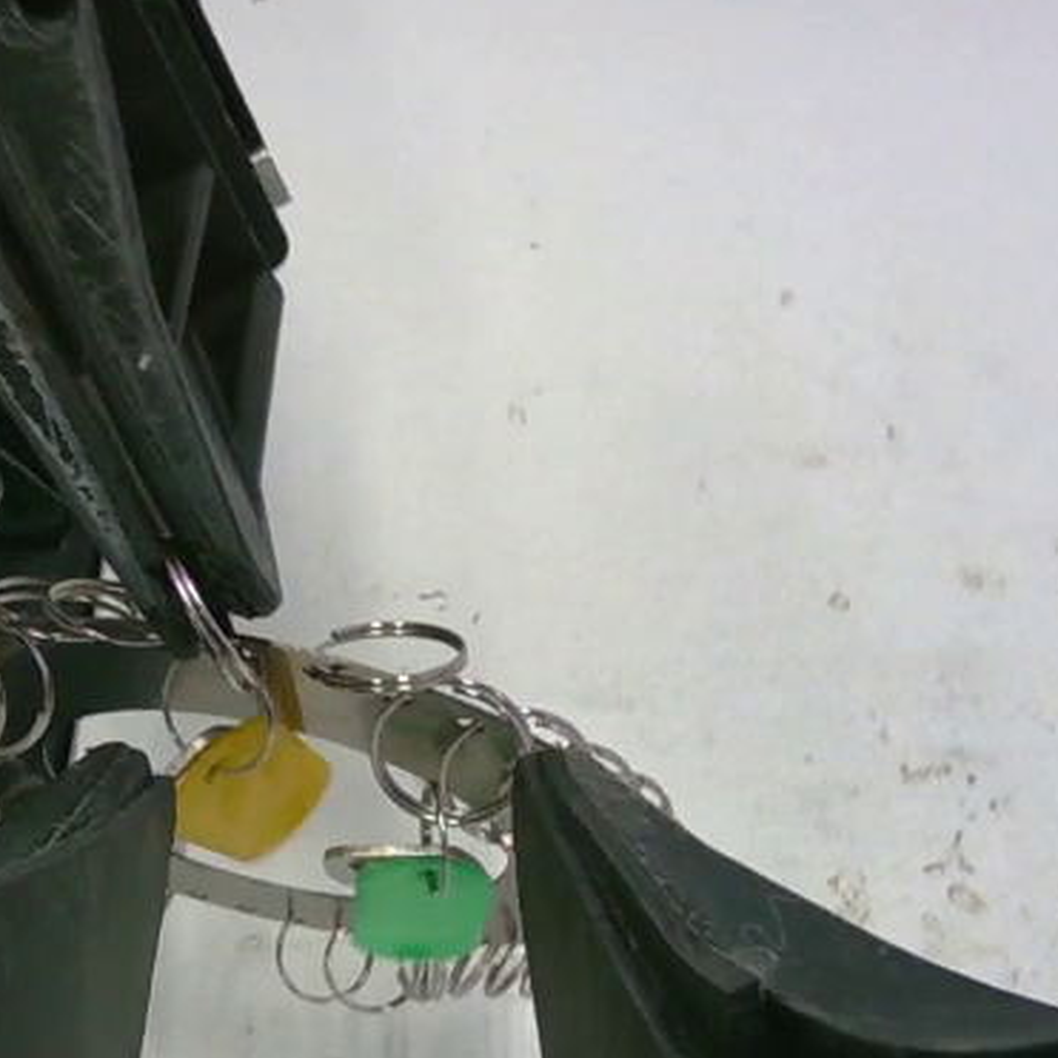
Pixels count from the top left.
If the photo were rotated 90 degrees clockwise, would the green key located at [426, 896] appear above or below the yellow key located at [249, 794]?
Below
Suppose someone rolled the yellow key located at [249, 794] directly at the green key located at [426, 896]. Would it head toward the left or right of the photo?
Right
